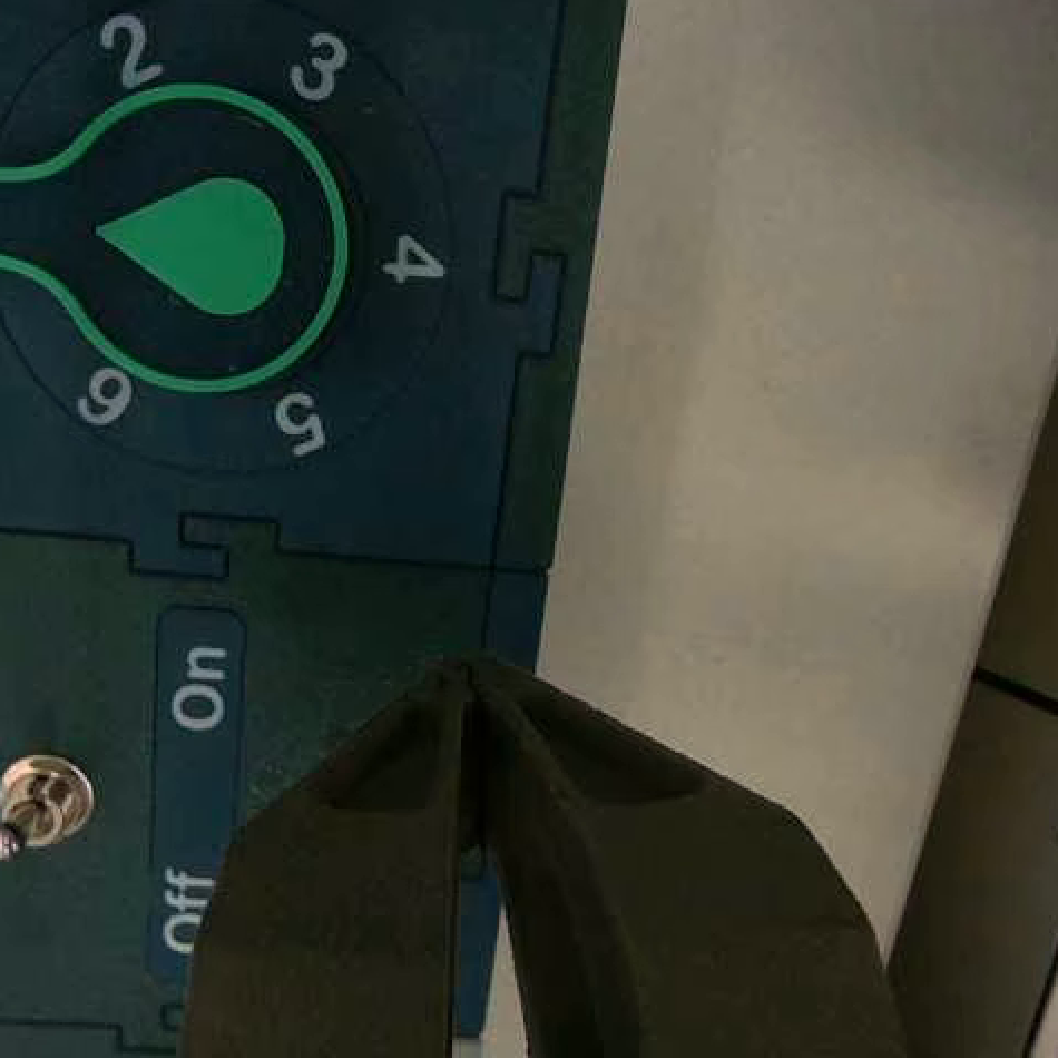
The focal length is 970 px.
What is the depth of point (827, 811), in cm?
28.5
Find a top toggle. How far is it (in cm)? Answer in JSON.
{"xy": [43, 798], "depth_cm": 17.2}
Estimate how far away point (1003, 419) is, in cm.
25.8
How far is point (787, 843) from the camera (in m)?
0.080
